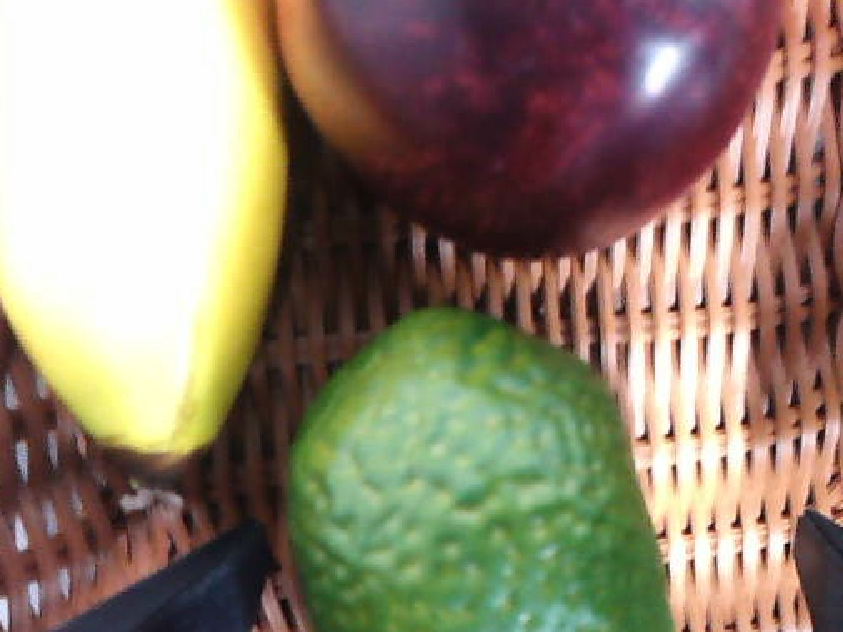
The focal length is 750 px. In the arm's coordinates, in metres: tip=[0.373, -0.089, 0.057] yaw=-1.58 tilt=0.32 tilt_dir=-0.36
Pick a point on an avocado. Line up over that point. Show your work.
Avocado: pixel (475, 546)
Spot straight below the gripper: (540, 536)
Error right in the picture ≈ -0.011 m
Error up in the picture ≈ 0.008 m
Picture right, in the arm's axes = (cos(yaw), sin(yaw)) = (cos(-1.58), sin(-1.58)) = (-0.009, -1.000)
Picture up, in the arm's axes = (-sin(yaw), cos(yaw)) = (1.000, -0.009)
Move = error right × picture right + error up × picture up = -0.011 × (-0.009, -1.000) + 0.008 × (1.000, -0.009) = (0.008, 0.011) m
Goal = tip + move = (0.373, -0.089) + (0.008, 0.011) = (0.381, -0.078) m
Length of the move = √(0.008² + 0.011²) = 0.014 m
Lined up to begin with (within 0.02 m)? 0.014 < 0.02, so yes
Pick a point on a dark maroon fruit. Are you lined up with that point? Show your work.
Dark maroon fruit: pixel (527, 102)
Spot straight below the gripper: (540, 536)
Error right in the picture ≈ -0.006 m
Error up in the picture ≈ 0.060 m
Picture right, in the arm's axes = (cos(yaw), sin(yaw)) = (cos(-1.58), sin(-1.58)) = (-0.009, -1.000)
Picture up, in the arm's axes = (-sin(yaw), cos(yaw)) = (1.000, -0.009)
Move = error right × picture right + error up × picture up = -0.006 × (-0.009, -1.000) + 0.060 × (1.000, -0.009) = (0.060, 0.005) m
Goal = tip + move = (0.373, -0.089) + (0.060, 0.005) = (0.433, -0.084) m
Length of the move = √(0.060² + 0.005²) = 0.060 m
Lined up (within 0.02 m)? 0.060 ≥ 0.02, so no
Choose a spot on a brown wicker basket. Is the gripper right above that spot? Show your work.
Brown wicker basket: pixel (827, 332)
Spot straight below the gripper: (540, 536)
Error right in the picture ≈ 0.062 m
Error up in the picture ≈ 0.032 m
Picture right, in the arm's axes = (cos(yaw), sin(yaw)) = (cos(-1.58), sin(-1.58)) = (-0.009, -1.000)
Picture up, in the arm's axes = (-sin(yaw), cos(yaw)) = (1.000, -0.009)
Move = error right × picture right + error up × picture up = 0.062 × (-0.009, -1.000) + 0.032 × (1.000, -0.009) = (0.031, -0.062) m
Goal = tip + move = (0.373, -0.089) + (0.031, -0.062) = (0.404, -0.151) m
Length of the move = √(0.031² + (-0.062)²) = 0.069 m
Lined up (within 0.02 m)? 0.069 ≥ 0.02, so no
